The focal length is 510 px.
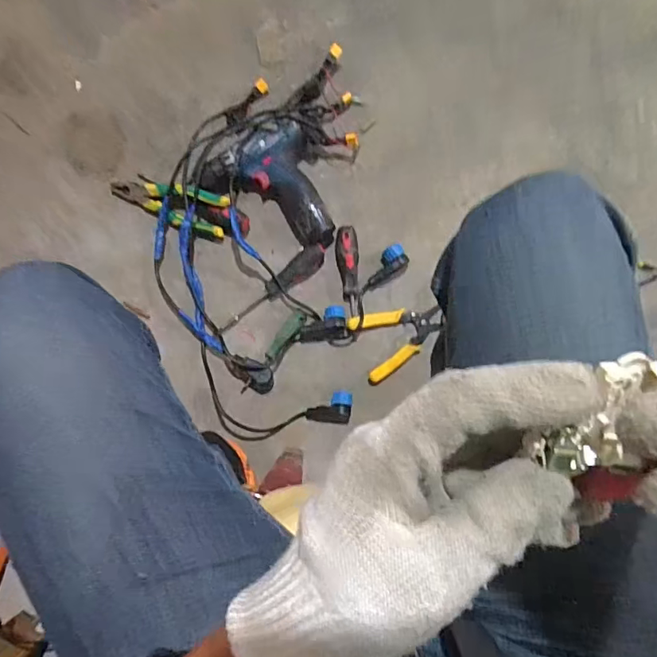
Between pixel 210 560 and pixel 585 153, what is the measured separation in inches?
30.47

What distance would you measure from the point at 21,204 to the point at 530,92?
2.700 ft

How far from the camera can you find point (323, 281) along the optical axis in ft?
2.623

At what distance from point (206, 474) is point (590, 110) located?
0.778 metres

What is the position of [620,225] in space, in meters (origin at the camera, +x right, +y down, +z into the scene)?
(0.186, -0.065, 0.338)

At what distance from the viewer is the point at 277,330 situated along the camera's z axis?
0.789m

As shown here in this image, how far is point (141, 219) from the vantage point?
84.7 cm

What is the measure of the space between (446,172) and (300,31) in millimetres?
324

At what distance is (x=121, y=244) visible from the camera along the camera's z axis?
845 mm

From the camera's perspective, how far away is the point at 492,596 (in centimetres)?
29.9

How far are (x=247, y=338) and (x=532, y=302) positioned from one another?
0.556 m

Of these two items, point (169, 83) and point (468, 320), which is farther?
point (169, 83)

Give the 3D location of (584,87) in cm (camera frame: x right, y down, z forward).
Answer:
(37.6, -35.4, 78.7)

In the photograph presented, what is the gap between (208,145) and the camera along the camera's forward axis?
799 millimetres

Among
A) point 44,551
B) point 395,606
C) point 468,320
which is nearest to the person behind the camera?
point 395,606

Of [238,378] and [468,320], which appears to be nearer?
[468,320]

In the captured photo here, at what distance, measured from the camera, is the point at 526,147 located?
78.0cm

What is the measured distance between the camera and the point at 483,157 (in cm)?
78.7

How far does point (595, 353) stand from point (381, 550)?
0.185 metres

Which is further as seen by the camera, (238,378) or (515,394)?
(238,378)

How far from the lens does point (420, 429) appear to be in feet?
0.602

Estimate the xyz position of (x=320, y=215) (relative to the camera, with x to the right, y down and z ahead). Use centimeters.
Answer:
(-1.4, -17.0, 77.6)

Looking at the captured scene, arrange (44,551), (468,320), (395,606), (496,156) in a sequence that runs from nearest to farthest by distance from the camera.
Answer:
(395,606), (44,551), (468,320), (496,156)
